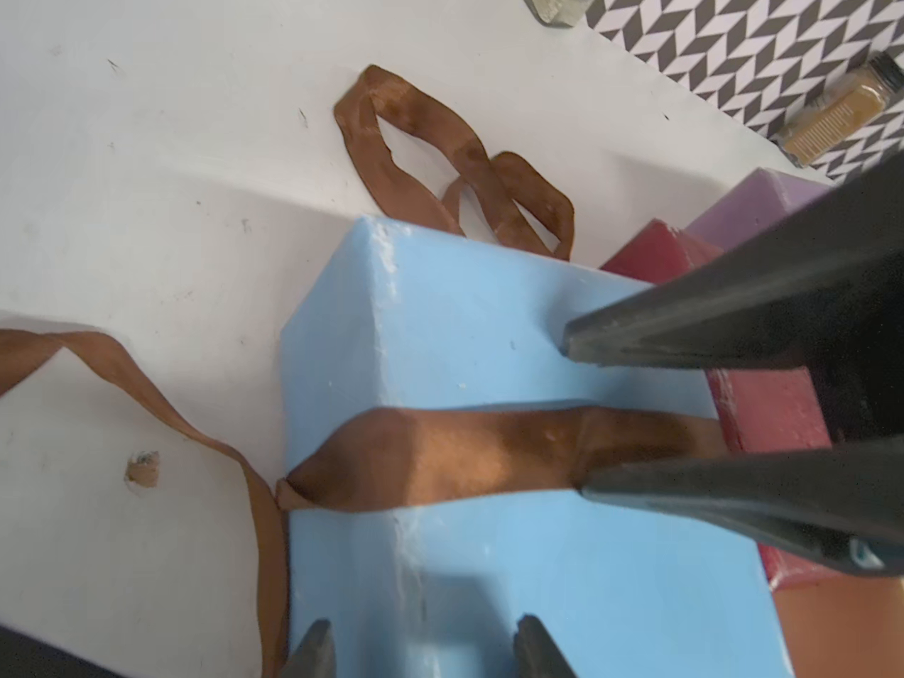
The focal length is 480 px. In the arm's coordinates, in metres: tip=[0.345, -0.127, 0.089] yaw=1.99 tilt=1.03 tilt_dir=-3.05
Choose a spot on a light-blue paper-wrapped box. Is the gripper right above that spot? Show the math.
Light-blue paper-wrapped box: at (428, 321)
Going straight down, the gripper lands at: (386, 619)
Error right in the picture ≈ 0.008 m
Error up in the picture ≈ 0.062 m
Picture right, in the arm's axes = (cos(yaw), sin(yaw)) = (cos(1.99), sin(1.99)) = (-0.407, 0.913)
Picture up, in the arm's axes = (-sin(yaw), cos(yaw)) = (-0.913, -0.407)
Move = error right * picture right + error up * picture up = 0.008 * (-0.407, 0.913) + 0.062 * (-0.913, -0.407) = (-0.060, -0.018) m
Target = tip + move = (0.345, -0.127) + (-0.060, -0.018) = (0.285, -0.145) m
Distance to move = sqrt((-0.060)^2 + (-0.018)^2) = 0.063 m
Lined up (within 0.02 m)? 0.063 >= 0.02, so no
